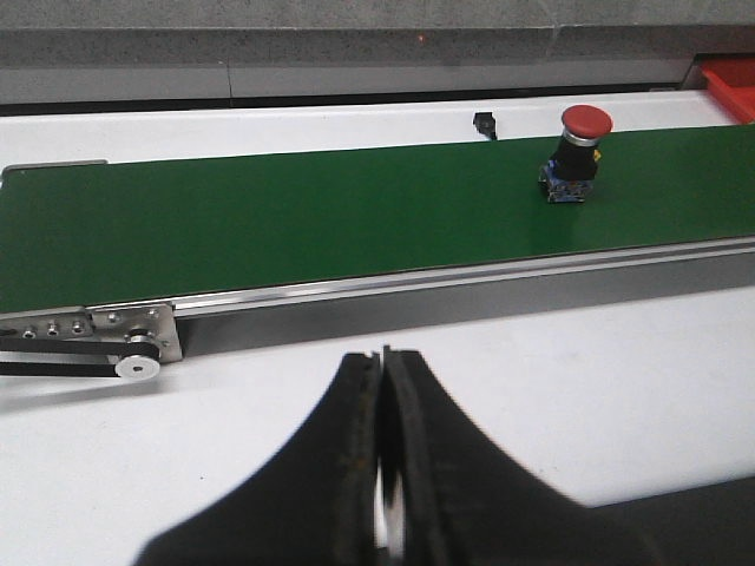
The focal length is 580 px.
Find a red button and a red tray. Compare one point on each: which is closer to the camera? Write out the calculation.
Red button: pixel (588, 123), depth ≈ 43.4 cm
Red tray: pixel (729, 77), depth ≈ 77.0 cm
Comparison: 43.4 < 77.0
Answer: red button
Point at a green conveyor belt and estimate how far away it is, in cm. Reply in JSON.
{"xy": [96, 235], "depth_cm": 41.9}
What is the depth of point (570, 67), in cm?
71.0
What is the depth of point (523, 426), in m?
0.417
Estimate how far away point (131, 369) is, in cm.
38.7
